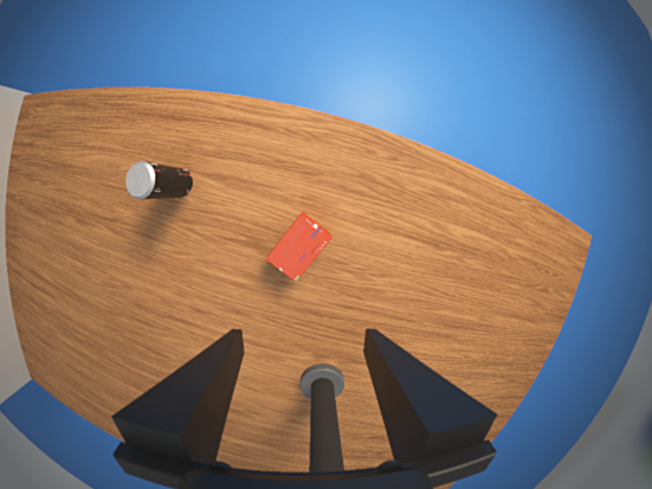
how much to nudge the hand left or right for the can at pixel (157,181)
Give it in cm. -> left 19.8
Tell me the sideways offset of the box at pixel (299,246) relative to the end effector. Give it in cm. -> left 0.5
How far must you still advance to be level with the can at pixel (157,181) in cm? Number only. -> 22.9
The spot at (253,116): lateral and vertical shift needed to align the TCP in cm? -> left 8.5 and up 20.3
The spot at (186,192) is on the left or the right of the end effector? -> left
